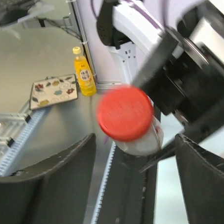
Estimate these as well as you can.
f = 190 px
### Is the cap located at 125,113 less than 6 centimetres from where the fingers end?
yes

